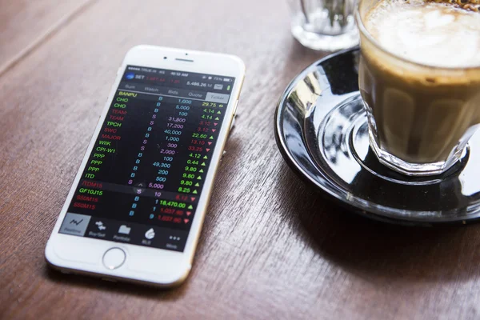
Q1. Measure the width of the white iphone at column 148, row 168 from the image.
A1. roughly 6.3 cm

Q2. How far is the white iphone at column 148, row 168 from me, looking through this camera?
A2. roughly 34.2 cm

